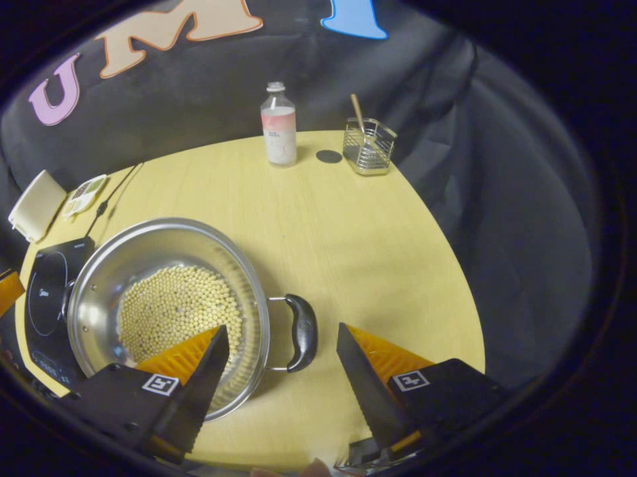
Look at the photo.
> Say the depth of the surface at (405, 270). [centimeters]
28.1 cm
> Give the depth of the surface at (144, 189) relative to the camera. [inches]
13.2 in
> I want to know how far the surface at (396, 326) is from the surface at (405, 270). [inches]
3.5 in
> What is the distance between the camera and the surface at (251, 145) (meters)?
0.445 m
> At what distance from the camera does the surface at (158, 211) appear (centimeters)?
30.4 cm
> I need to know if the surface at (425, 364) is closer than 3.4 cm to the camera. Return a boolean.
false
